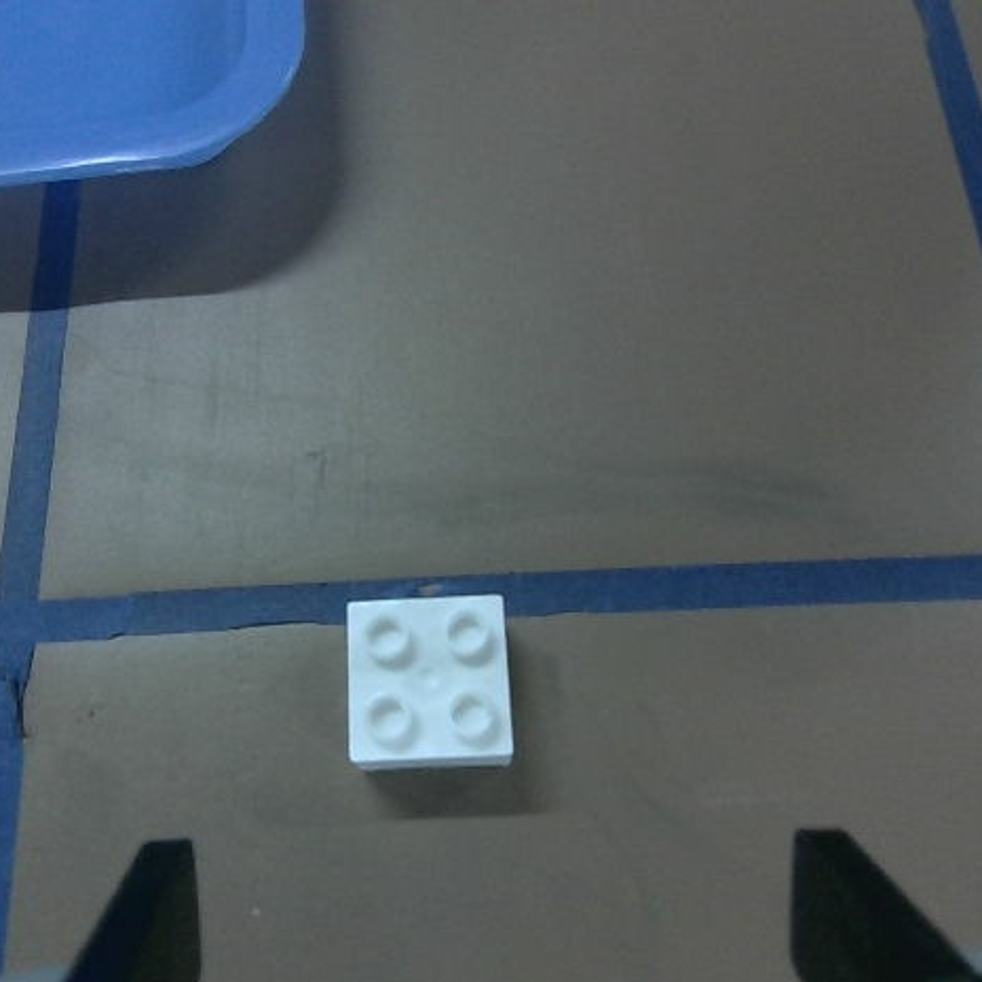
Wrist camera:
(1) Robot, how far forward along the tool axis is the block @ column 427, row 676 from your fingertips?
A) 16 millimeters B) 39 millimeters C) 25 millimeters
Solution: B
